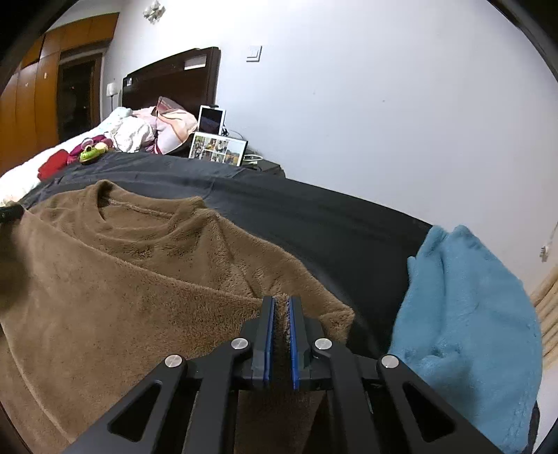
Where along the depth axis is point (458, 160), counting from the camera? -> That's 20.3 inches.
How far away does point (417, 95) sit from the point where this was shot? -> Somewhere near 19.2 inches.
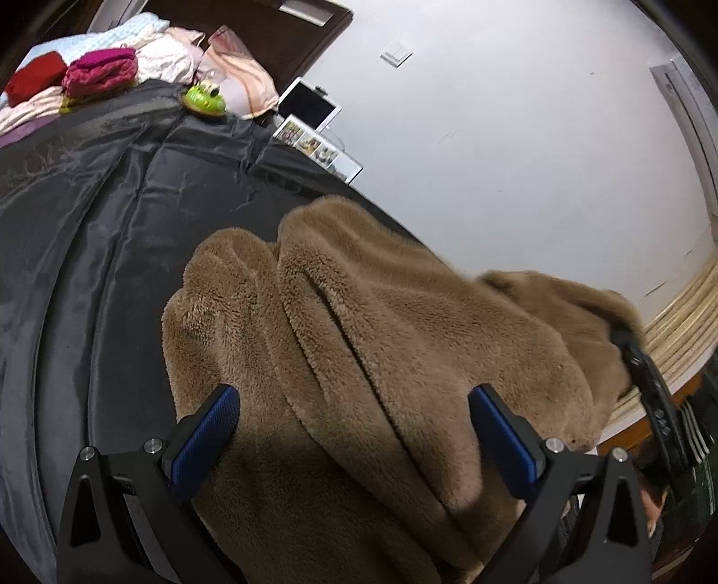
Where along the depth axis is point (319, 309), counting from the camera? -> That's 4.7 inches.
How far away does point (141, 357) sit from the point where this was shot? -> Somewhere near 4.2 inches.
